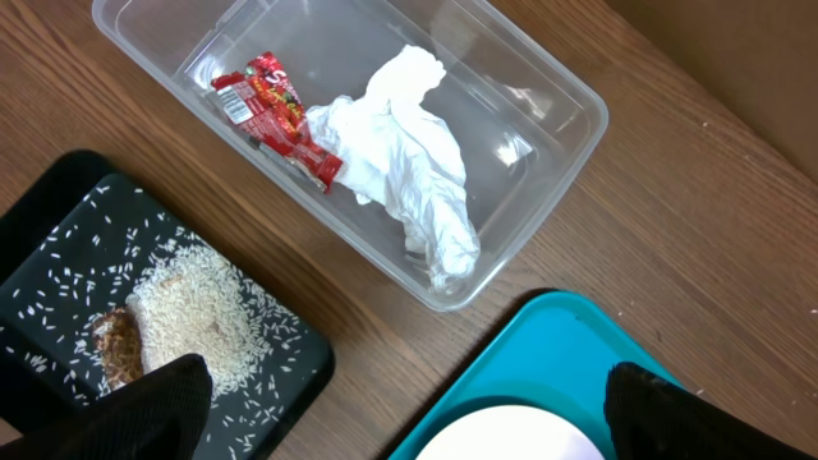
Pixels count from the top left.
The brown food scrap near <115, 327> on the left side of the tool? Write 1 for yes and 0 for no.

1

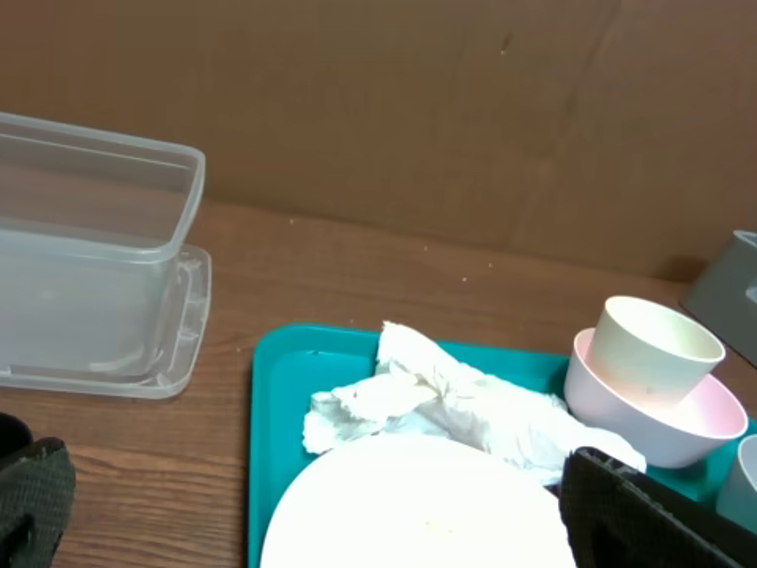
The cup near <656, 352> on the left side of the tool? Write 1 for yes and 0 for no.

0

